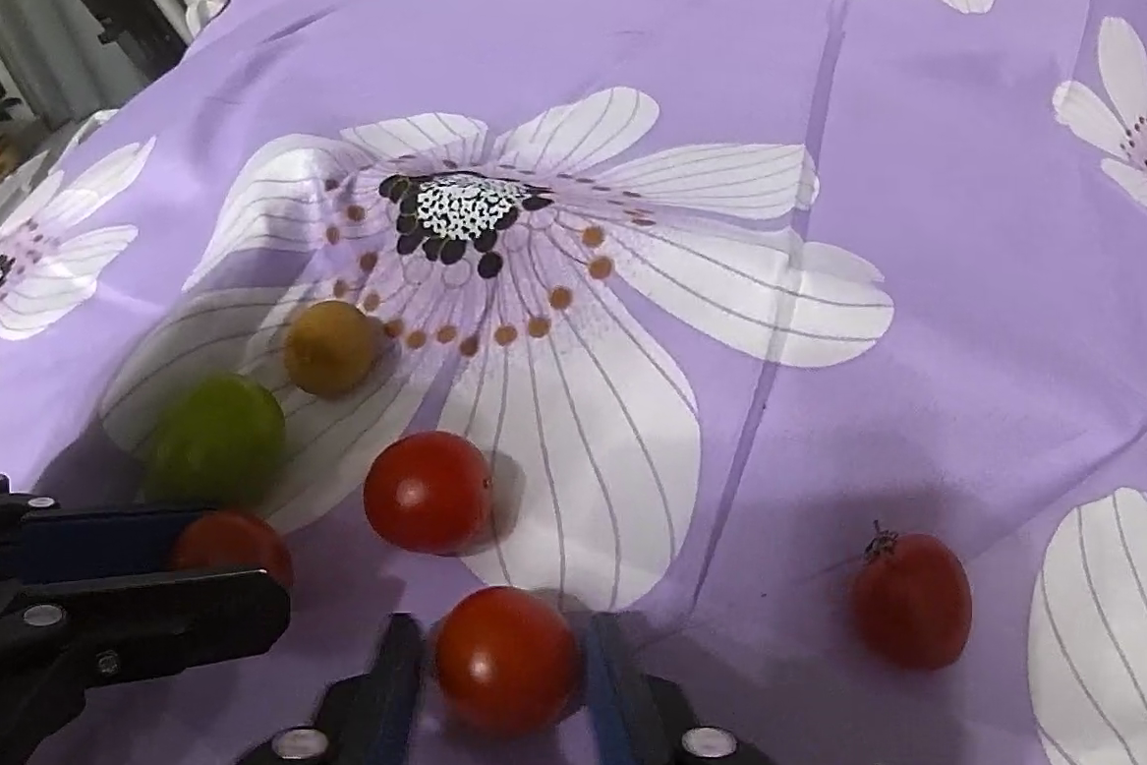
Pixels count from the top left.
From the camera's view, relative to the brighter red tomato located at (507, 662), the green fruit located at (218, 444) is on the left.
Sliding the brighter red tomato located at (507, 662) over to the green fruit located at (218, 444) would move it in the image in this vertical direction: up.
